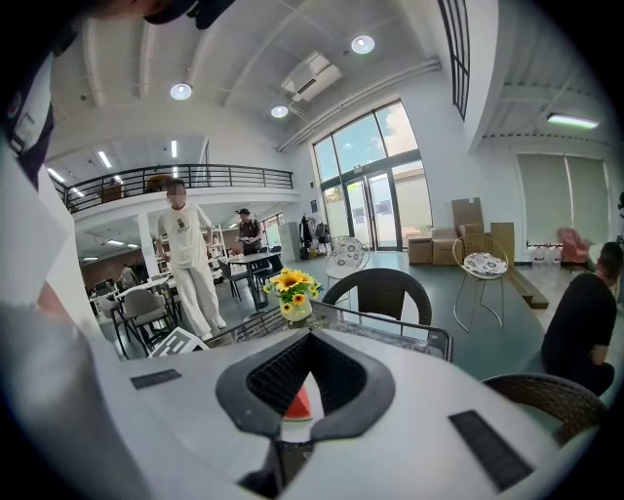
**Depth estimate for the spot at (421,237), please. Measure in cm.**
Its depth is about 239.8 cm.

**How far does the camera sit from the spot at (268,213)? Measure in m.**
Looks like 6.945 m.

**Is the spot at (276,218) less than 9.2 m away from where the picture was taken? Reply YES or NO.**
YES.

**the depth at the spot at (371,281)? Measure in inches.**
About 31.9 in from the camera.

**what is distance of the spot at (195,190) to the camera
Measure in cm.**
That's 312.1 cm.

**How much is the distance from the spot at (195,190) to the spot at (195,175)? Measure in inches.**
The distance is about 31.0 in.

